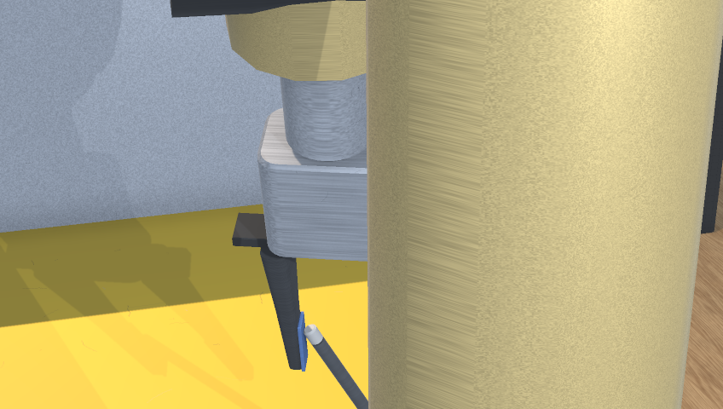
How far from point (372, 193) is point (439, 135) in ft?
0.106

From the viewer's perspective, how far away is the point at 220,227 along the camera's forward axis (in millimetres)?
1204

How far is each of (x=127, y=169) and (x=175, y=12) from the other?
0.762m

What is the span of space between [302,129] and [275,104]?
2.257 ft

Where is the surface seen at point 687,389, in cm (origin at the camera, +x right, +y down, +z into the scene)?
(62.8, 35.7, 238.1)

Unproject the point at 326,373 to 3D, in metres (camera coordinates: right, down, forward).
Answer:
(-0.027, 0.131, 0.958)

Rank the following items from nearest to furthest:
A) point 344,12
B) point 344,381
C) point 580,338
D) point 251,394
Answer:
1. point 580,338
2. point 344,12
3. point 344,381
4. point 251,394

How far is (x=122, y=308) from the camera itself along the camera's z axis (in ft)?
3.467

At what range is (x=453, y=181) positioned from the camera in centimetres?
26.2

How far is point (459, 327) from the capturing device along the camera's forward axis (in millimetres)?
275

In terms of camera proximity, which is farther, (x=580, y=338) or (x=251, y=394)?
(x=251, y=394)

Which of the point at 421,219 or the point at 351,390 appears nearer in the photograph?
the point at 421,219

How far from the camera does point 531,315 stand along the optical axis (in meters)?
0.268

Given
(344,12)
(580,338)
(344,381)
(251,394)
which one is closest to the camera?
(580,338)

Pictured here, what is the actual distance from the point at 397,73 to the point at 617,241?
59mm

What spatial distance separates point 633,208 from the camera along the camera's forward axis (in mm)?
261

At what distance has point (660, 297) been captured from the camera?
27.7 centimetres

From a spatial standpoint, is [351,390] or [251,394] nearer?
[351,390]

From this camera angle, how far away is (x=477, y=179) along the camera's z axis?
0.259 meters

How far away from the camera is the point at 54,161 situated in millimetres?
1182

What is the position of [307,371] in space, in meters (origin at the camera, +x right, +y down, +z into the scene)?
(-0.042, 0.130, 0.962)
